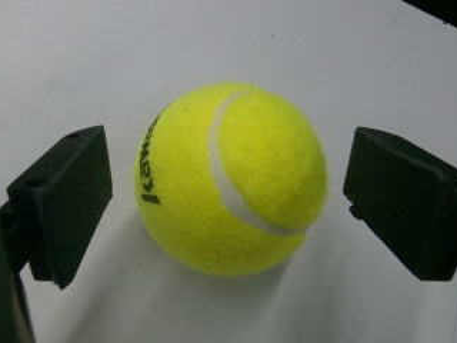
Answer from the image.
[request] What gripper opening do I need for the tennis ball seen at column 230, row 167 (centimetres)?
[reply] ~5.7 centimetres.
